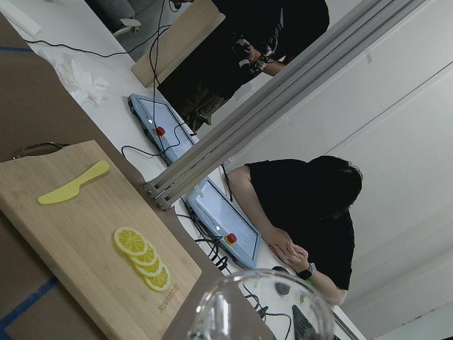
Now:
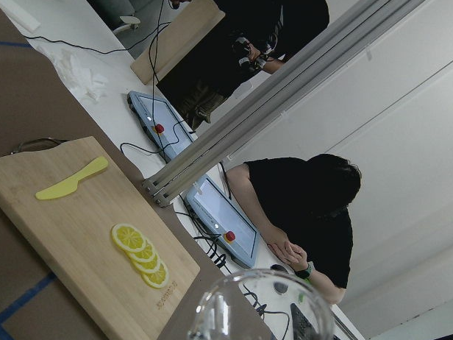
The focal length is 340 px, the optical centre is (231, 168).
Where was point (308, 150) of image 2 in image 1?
[309, 151]
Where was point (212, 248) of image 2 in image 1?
[213, 250]
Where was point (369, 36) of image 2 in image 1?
[369, 39]
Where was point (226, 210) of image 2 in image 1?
[227, 211]
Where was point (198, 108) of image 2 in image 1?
[199, 110]
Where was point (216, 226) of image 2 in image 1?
[217, 228]
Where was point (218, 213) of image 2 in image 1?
[219, 215]
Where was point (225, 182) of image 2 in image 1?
[226, 183]
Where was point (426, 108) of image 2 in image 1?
[427, 108]
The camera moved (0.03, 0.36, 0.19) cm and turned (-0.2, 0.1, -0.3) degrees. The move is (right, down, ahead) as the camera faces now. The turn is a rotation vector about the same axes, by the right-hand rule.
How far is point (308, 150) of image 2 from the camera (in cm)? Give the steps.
Same point in image 1: (309, 151)
Lens distortion: small
Without the rotation = (309, 151) rotated by (0.2, -0.1, 0.3) degrees = (308, 150)
Parallax in x = 308 − 308 = 0 px, too small to triangulate
Depth ≈ 253.4 cm
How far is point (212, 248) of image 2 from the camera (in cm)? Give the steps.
Same point in image 1: (213, 250)
Lens distortion: small
Without the rotation = (213, 250) rotated by (0.2, -0.1, 0.3) degrees = (212, 249)
Parallax in y = 249 − 248 = 1 px, too small to triangulate
Depth ≈ 93.0 cm
